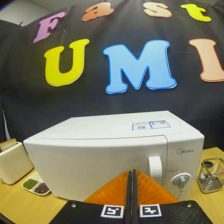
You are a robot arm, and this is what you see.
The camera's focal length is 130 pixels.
(1) What's the camera's distance to the square black-and-white marker located at column 112, row 211? In inches, please.
Solution: 2.3 inches
(2) From where the camera stands, is the surface at column 118, row 123 or the surface at column 155, row 41 closer?
Solution: the surface at column 118, row 123
(3) So how far is the square black-and-white marker located at column 112, row 211 from the surface at column 118, row 123? In inches, please.
Solution: 10.8 inches
(4) depth from camera for the surface at column 170, row 57
In inches, please.
Solution: 21.8 inches
(5) If I'm looking through this camera, how far away is the surface at column 90, row 34? In inches, please.
Solution: 25.9 inches
(6) Need the closer of the surface at column 126, row 120 and the surface at column 54, row 174 to the camera.
Solution: the surface at column 54, row 174
(7) What's the distance from my viewpoint to the surface at column 76, row 38? In inches, please.
Solution: 26.6 inches
